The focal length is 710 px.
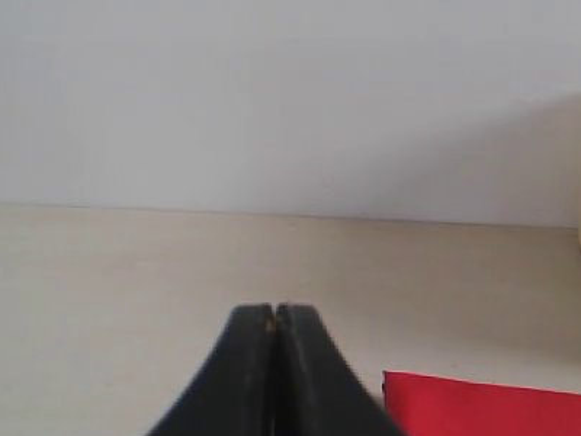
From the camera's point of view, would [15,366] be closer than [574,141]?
Yes

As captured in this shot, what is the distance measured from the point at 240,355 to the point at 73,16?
519 millimetres

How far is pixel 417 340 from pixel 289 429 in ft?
1.228

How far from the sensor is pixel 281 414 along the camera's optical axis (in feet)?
0.327

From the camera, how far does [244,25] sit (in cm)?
54.4

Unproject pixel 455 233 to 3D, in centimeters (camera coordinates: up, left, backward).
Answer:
(-1.2, -13.3, -58.6)

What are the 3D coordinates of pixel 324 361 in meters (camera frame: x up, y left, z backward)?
(-0.019, -0.005, -0.097)

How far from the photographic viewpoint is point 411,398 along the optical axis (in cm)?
39.0

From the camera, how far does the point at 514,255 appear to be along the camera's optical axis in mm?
551

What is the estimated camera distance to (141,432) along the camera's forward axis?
38.7 centimetres

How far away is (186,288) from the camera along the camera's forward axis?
20.29 inches

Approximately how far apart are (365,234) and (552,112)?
0.172m

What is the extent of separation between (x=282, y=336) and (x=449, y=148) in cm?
49.2

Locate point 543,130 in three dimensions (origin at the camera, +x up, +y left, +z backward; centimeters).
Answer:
(6.8, -19.6, -55.8)

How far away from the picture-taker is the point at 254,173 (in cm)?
60.3

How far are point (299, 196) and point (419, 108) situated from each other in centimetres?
12.5

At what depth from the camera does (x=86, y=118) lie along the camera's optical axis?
59.6 cm

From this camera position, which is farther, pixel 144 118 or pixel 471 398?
pixel 144 118

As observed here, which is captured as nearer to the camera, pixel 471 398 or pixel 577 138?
pixel 471 398

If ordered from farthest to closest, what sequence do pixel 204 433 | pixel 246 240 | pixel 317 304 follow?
pixel 246 240
pixel 317 304
pixel 204 433

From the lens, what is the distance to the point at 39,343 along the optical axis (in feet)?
1.503

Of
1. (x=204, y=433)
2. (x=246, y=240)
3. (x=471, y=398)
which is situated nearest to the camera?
(x=204, y=433)

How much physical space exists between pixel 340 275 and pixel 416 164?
0.394ft
